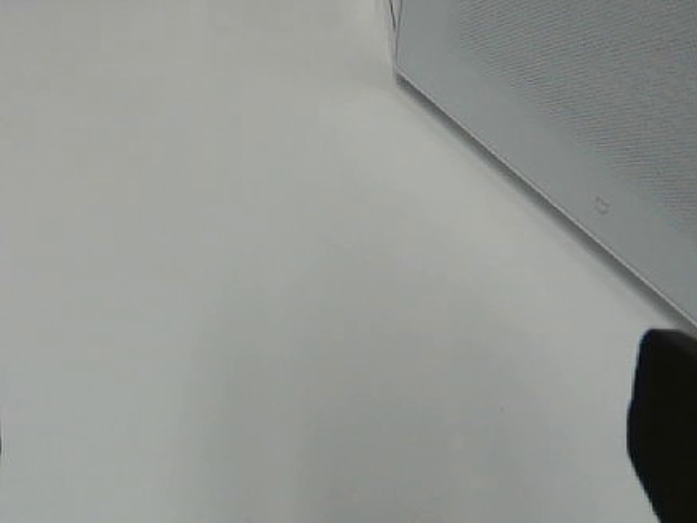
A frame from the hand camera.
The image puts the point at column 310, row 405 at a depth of 0.397 metres.
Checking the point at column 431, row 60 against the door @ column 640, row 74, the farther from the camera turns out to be the point at column 431, row 60.
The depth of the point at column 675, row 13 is 0.332 metres.
